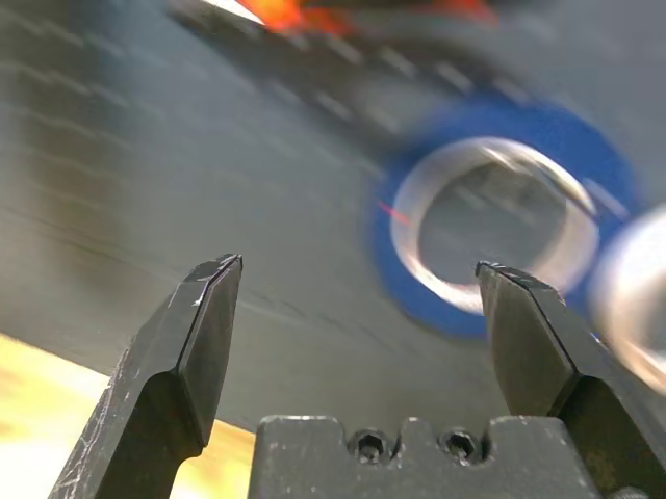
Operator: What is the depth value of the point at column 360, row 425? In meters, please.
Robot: Around 0.27 meters
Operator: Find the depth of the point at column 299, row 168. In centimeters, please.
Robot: Around 20 centimeters
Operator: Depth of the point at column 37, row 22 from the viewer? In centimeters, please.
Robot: Around 20 centimeters
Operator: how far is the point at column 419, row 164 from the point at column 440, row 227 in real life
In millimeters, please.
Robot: Around 32 millimeters
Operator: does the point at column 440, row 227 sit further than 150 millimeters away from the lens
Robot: Yes
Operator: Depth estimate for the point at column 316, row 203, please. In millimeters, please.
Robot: Around 210 millimeters
